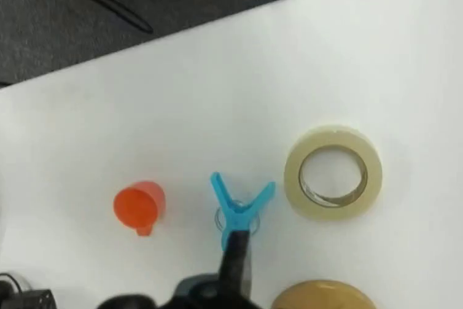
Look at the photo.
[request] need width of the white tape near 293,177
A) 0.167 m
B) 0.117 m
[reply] B)
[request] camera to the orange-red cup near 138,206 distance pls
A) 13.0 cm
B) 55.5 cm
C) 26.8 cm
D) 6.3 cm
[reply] B)
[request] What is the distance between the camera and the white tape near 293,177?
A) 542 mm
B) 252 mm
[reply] A)
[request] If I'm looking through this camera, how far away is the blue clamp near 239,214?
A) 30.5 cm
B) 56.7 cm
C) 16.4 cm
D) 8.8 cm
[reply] B)
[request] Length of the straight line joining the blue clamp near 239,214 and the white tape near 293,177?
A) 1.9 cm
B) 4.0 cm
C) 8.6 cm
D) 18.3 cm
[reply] C)
